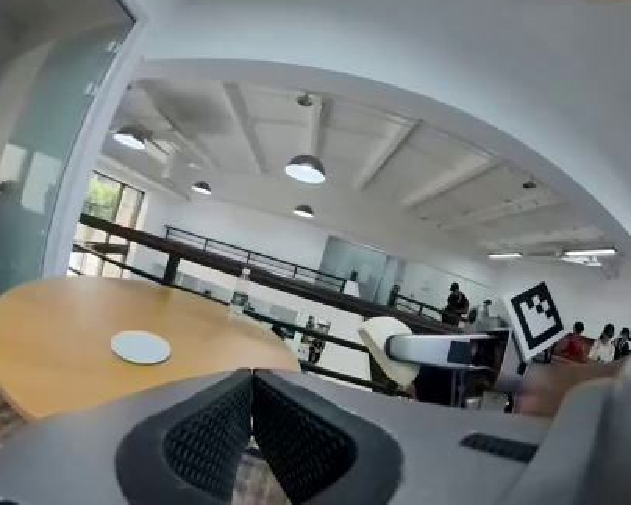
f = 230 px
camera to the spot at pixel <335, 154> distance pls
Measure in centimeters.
545.3 centimeters.

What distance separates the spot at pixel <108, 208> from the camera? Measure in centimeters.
About 446.9 centimeters.

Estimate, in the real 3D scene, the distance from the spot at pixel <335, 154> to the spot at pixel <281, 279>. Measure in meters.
approx 4.989 meters

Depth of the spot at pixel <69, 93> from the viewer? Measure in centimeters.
Depth: 79.1 centimeters.

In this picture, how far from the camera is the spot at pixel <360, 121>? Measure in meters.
The camera is 4.067 meters from the spot at pixel <360, 121>.

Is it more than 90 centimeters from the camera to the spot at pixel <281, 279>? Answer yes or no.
yes

